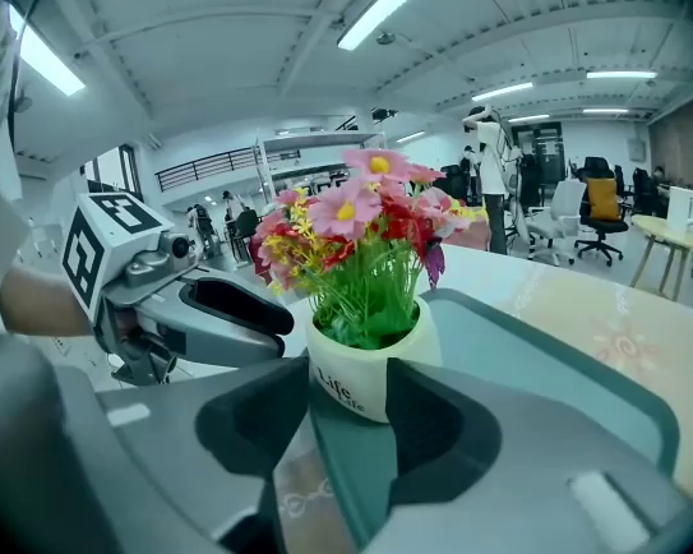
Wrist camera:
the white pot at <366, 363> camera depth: 13 cm
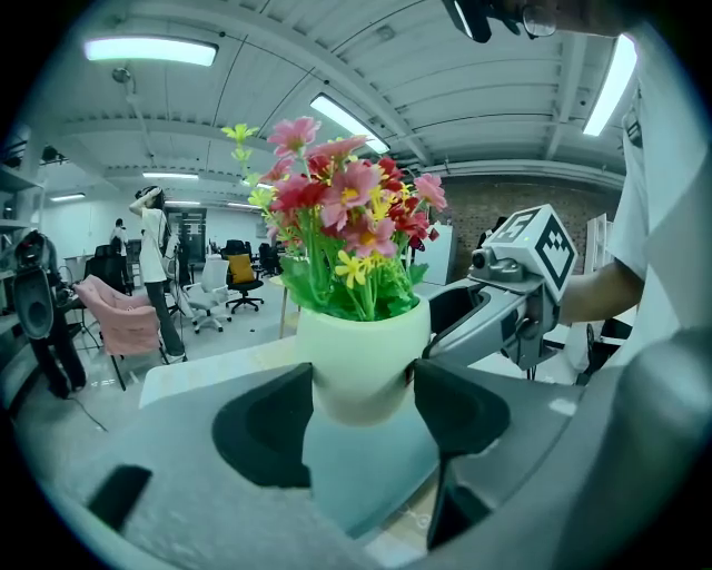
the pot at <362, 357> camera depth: 8 cm
